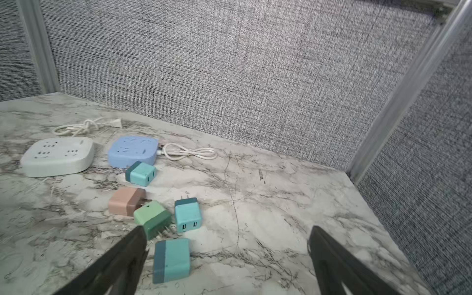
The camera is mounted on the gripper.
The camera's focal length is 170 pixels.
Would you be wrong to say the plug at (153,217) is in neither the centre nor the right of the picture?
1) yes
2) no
2)
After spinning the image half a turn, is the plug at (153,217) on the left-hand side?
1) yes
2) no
2)
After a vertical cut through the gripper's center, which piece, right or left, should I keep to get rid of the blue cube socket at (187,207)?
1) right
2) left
1)
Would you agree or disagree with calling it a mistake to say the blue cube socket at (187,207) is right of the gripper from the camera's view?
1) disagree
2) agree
2)
